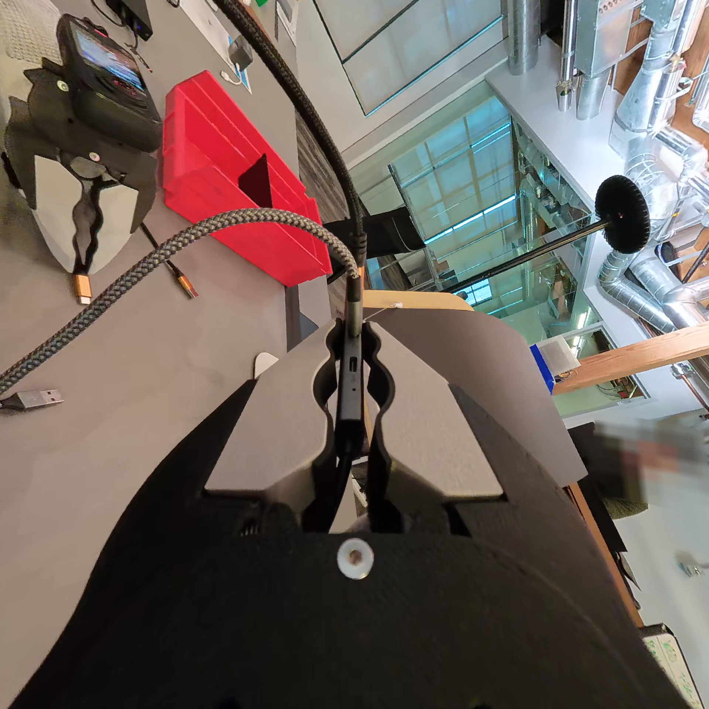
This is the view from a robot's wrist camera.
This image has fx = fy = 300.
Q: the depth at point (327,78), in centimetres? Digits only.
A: 410.3
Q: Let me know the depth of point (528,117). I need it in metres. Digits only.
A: 3.477
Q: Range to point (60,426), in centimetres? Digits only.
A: 23.3
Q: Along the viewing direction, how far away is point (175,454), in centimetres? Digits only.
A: 7.1
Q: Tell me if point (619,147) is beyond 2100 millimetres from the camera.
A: yes
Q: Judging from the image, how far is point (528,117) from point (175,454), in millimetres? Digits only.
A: 4870
